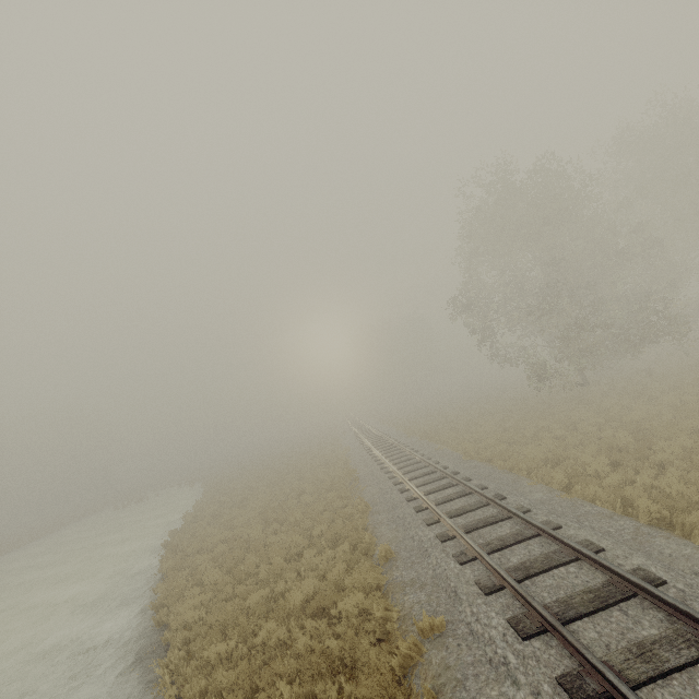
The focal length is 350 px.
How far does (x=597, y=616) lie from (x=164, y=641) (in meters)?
10.3

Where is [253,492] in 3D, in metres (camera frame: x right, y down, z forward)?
(-6.59, 9.83, 24.11)

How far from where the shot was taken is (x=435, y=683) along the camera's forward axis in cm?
520

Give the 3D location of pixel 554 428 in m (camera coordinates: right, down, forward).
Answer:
(10.23, 3.95, 17.45)

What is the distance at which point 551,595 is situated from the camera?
5941 mm

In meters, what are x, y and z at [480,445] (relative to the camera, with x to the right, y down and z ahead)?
(7.01, 5.13, 18.77)

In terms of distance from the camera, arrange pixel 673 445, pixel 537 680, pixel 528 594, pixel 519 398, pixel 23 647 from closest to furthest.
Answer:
pixel 537 680 < pixel 528 594 < pixel 673 445 < pixel 23 647 < pixel 519 398

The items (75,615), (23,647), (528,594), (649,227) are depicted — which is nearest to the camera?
(528,594)

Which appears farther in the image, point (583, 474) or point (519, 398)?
point (519, 398)

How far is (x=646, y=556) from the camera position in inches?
249

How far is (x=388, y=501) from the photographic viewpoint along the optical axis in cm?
1359

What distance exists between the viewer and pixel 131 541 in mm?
23984

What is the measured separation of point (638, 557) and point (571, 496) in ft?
11.3

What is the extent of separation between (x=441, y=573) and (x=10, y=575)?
33.6 m

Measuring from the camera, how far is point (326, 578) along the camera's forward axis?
395 inches

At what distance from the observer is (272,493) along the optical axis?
21.1 metres

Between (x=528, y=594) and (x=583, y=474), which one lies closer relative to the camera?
(x=528, y=594)

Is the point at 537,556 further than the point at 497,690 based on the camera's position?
Yes

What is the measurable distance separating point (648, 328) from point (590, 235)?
7660 millimetres

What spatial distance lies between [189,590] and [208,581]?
102 centimetres

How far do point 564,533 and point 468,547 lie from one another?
2.08 meters

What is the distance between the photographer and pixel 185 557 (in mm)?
15344
